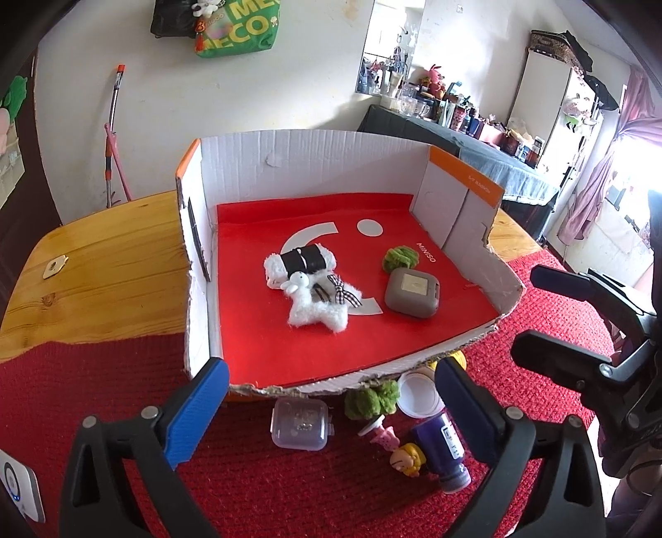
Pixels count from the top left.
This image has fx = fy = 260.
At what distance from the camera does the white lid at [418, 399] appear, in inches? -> 6.6
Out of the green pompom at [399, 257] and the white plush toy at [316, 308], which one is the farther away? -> green pompom
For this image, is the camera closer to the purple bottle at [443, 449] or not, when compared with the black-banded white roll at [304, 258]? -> Yep
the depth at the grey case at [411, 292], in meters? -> 0.212
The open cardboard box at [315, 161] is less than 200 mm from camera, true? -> Nope
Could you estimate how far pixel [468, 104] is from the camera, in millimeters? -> 1036
